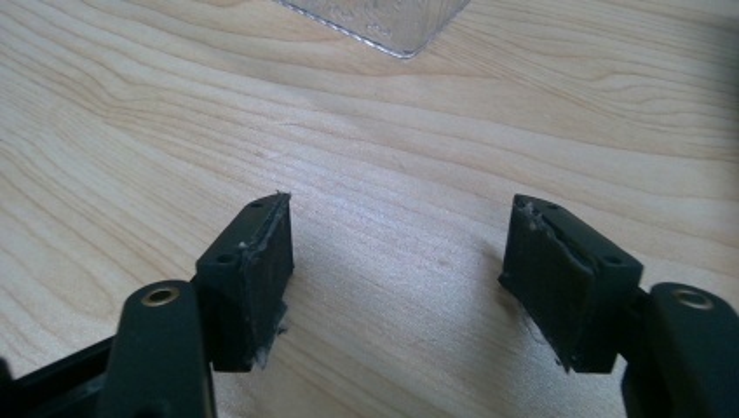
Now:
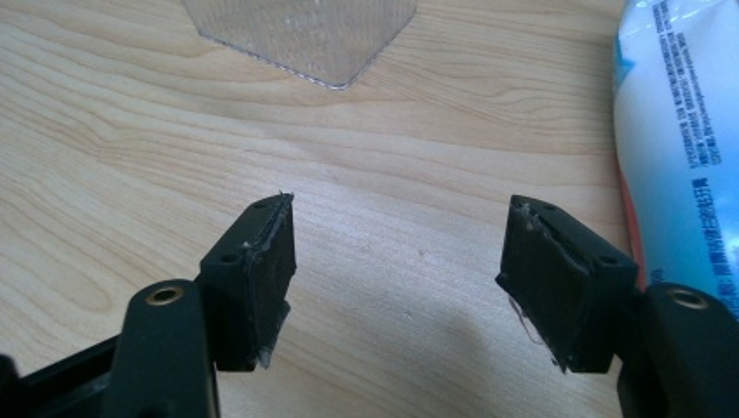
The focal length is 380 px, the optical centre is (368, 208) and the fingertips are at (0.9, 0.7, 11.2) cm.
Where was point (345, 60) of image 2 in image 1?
[415, 24]
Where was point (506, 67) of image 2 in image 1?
[606, 46]
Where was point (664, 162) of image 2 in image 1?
out of view
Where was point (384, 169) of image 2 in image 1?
[463, 160]
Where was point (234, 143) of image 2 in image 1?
[275, 113]
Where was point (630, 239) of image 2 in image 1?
out of view
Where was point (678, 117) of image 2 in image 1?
out of view
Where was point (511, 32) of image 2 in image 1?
[610, 6]
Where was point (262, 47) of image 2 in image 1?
[312, 1]
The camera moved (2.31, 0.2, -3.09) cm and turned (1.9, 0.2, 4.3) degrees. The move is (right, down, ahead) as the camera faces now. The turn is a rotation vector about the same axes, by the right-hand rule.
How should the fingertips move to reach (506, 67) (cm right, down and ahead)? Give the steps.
Match in image 1: (606, 46)
Lens distortion: small
Corrected for the turn = (606, 46) rotated by (-1.9, -0.2, -4.3) degrees = (589, 44)
Shift in x = 589 - 506 = 83 px
Pixels from centre = 589 - 368 = 221 px
Depth = (focal length * move right - pixels from centre * move ahead) / shift = (380 * 2.31 - 221 * (-3.09)) / 83 = (877.8 - (-682.89)) / 83 = 1560.69 / 83 = 18.8 cm
Right of the camera = (x - centre x) * depth / focal length = (506 - 368) * 18.8 / 380 = 6.8 cm
Down from the camera = (y - centre y) * depth / focal length = (67 - 208) * 18.8 / 380 = -7.0 cm
Offset = (right, down, depth) - fingertips = (6.8, -7.0, 18.8) - (0.9, 0.7, 11.2) = (5.9, -7.7, 7.6) cm
Between the fingers? no
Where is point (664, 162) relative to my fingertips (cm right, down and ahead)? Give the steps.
Match in image 1: out of view, so can't triangulate
Depth ≈ 11.8 cm
Right of the camera = (x - centre x) * depth / focal length = (664 - 368) * 11.8 / 380 = 9.2 cm
Down from the camera = (y - centre y) * depth / focal length = (162 - 208) * 11.8 / 380 = -1.4 cm
Offset = (right, down, depth) - fingertips = (9.2, -1.4, 11.8) - (0.9, 0.7, 11.2) = (8.3, -2.1, 0.6) cm
Between the fingers? no
